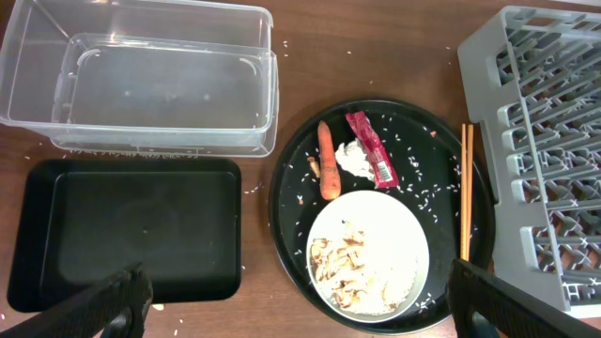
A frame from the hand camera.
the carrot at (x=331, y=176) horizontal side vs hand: right
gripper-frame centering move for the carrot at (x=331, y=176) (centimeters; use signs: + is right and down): [4.4, 13.9]
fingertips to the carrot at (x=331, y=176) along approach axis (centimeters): 33.4
